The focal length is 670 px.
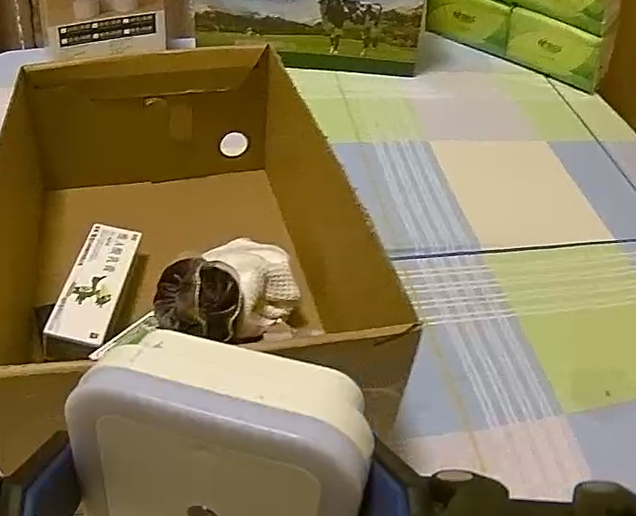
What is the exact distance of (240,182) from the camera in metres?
0.602

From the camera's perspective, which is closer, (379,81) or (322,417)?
(322,417)

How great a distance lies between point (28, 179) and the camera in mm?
486

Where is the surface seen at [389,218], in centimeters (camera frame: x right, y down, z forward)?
(6.4, -3.5, 58.7)

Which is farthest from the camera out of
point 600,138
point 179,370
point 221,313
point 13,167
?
point 600,138

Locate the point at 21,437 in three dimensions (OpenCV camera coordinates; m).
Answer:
(-0.138, 0.085, 0.283)

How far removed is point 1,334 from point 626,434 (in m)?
0.413

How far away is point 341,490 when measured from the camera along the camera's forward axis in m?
0.113

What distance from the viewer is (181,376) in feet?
0.390

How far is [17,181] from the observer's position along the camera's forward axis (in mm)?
446

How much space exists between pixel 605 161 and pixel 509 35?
25.1 centimetres

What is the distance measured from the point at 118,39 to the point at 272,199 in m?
0.281

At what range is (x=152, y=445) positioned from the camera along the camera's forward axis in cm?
11.8

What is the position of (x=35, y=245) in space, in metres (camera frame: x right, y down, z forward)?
(-0.223, -0.012, 0.495)

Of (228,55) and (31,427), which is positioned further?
(228,55)

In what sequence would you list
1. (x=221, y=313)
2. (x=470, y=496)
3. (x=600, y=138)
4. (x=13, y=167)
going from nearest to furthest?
(x=470, y=496) → (x=221, y=313) → (x=13, y=167) → (x=600, y=138)

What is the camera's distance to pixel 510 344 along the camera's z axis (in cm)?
48.3

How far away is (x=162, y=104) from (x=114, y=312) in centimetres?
20.2

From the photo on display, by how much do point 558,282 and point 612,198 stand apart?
0.169 metres

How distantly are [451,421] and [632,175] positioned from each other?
16.67 inches

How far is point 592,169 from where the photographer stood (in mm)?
685

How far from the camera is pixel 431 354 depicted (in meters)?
0.470

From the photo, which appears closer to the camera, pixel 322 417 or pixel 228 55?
pixel 322 417
